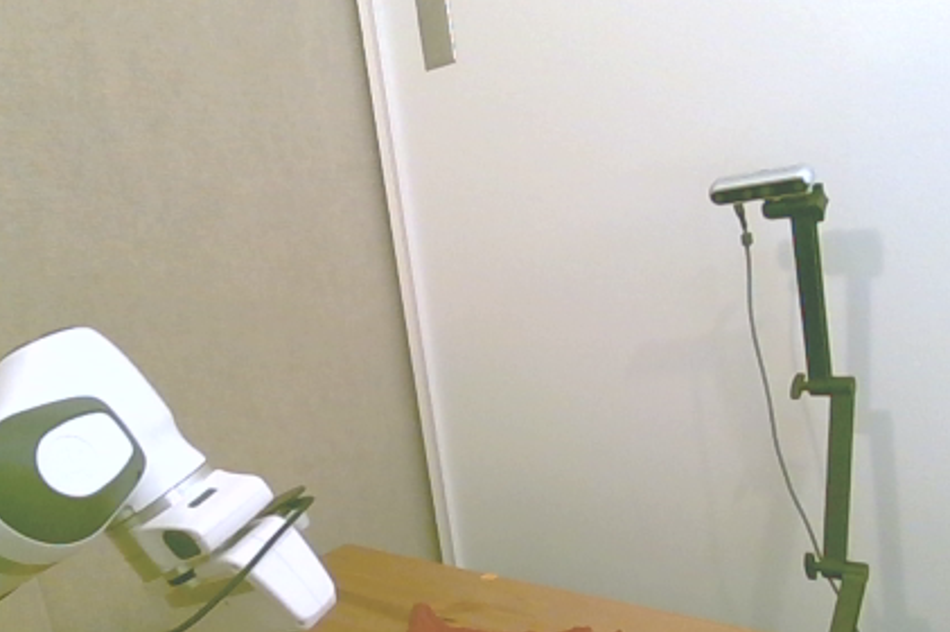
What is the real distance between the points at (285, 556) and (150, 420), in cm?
13.2
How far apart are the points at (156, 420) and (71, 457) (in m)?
0.08
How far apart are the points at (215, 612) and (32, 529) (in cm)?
17.5
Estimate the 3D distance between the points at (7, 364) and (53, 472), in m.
0.10
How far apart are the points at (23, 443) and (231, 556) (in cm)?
14.0
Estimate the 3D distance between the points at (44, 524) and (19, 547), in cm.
1.9
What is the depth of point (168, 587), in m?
0.68
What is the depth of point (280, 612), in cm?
59.4
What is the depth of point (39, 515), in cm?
50.9
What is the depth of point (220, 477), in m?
0.63
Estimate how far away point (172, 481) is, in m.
0.60
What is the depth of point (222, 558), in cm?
57.9
